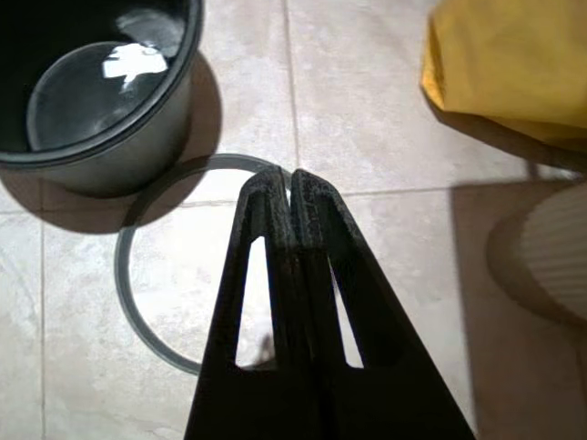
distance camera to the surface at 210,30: 71.0 centimeters
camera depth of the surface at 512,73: 59.1 centimeters
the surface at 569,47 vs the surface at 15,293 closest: The surface at 569,47
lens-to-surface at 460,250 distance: 70.0 centimeters
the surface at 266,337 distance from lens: 65.1 centimeters
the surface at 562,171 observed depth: 72.6 centimeters
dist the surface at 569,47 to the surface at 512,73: 6.4 centimeters
